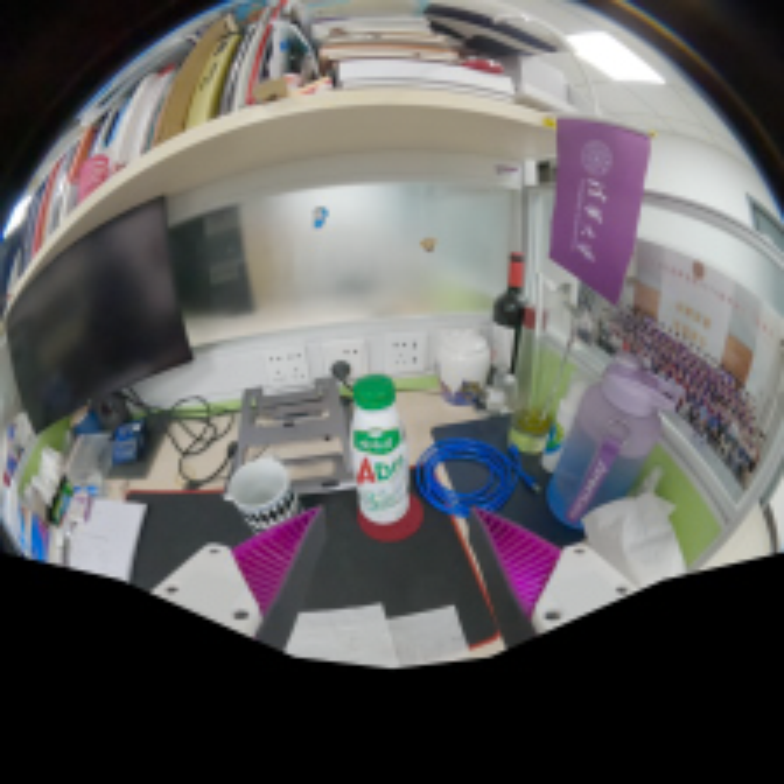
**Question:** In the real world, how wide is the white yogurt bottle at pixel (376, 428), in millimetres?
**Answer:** Roughly 48 millimetres.

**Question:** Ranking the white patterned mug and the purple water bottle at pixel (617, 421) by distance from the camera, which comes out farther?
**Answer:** The white patterned mug, I'd say.

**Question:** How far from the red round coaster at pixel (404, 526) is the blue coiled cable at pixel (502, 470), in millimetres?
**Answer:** It comes to 175 millimetres.

